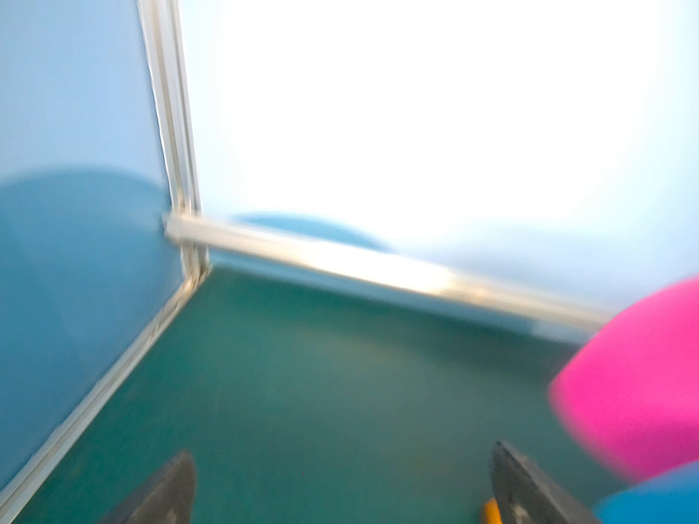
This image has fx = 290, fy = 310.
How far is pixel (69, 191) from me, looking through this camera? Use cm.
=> approximately 29.7 centimeters
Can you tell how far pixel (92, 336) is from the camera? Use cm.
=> approximately 33.7 centimeters
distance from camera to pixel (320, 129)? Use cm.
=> approximately 42.4 centimeters
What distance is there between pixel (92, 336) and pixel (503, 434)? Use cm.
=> approximately 52.3 centimeters
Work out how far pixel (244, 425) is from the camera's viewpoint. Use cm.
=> approximately 30.6 centimeters
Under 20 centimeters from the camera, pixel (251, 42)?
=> no
